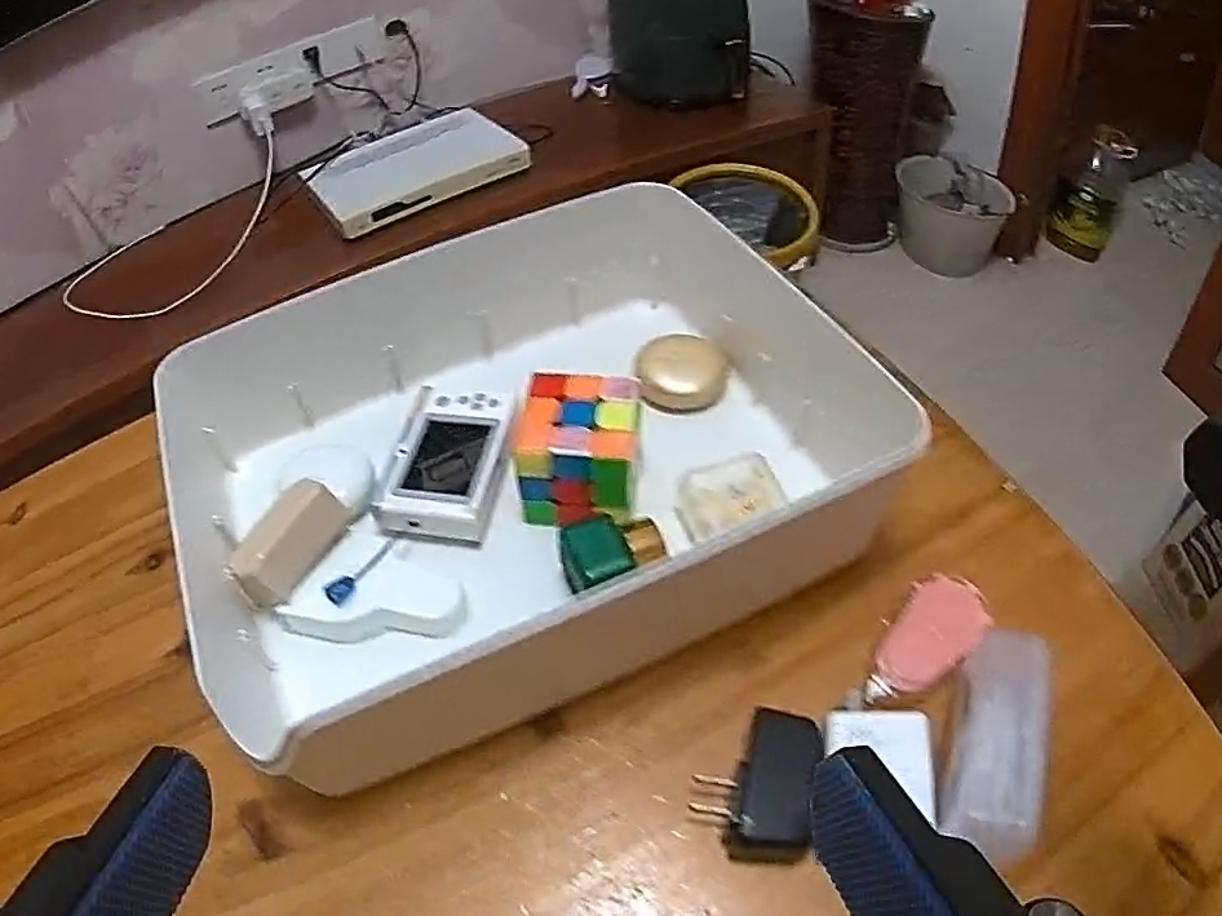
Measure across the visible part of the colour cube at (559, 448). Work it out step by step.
True size ≈ 5.4 cm
Edges: (514, 447), (637, 452)
Size in the image = √((637 - 514)² + (452 - 447)²) = 123 px
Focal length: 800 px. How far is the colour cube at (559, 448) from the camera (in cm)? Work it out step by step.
Depth = focal length × true size / size in the image = 800 × 5.4 / 123 = 35.1 cm
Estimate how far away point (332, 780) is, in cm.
30.0
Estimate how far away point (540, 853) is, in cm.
29.9
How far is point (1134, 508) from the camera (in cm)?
104.0
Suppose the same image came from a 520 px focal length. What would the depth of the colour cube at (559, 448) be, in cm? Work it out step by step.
Depth = focal length × true size / size in the image = 520 × 5.4 / 123 = 22.8 cm
